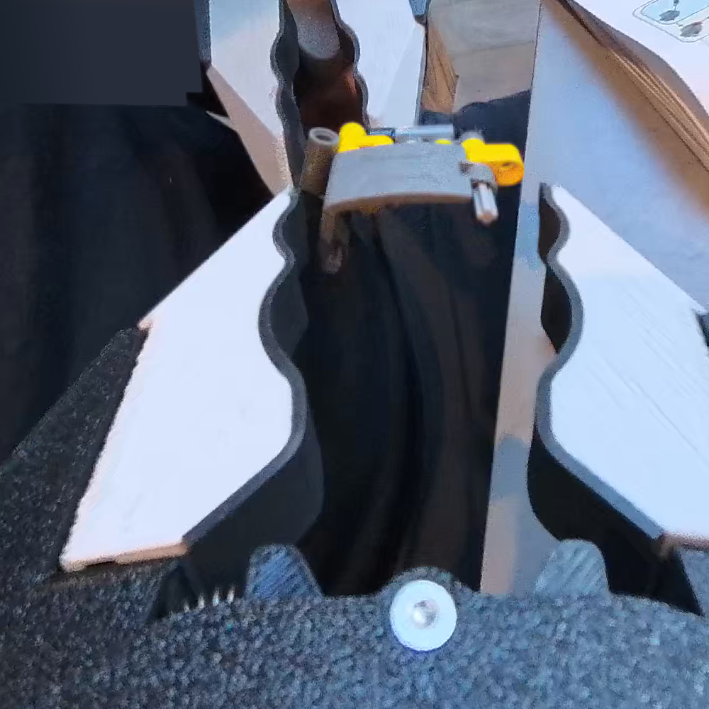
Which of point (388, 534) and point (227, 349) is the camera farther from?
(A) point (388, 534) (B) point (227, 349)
A
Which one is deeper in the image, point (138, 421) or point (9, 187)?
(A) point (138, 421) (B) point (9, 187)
B
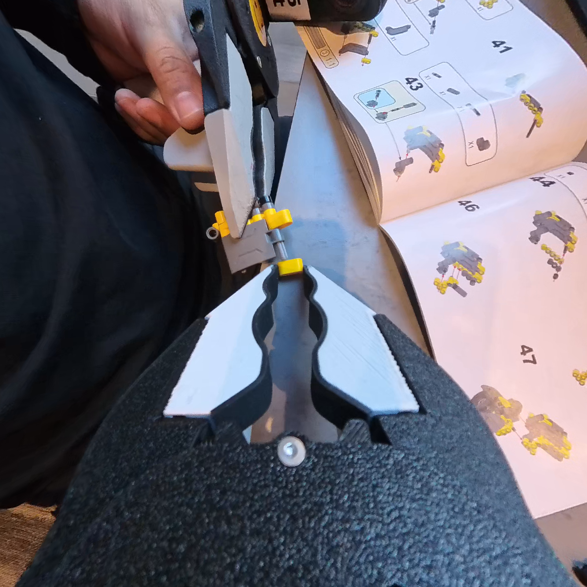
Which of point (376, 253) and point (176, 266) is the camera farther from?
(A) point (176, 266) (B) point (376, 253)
A
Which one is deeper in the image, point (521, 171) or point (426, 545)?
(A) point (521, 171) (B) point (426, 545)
A
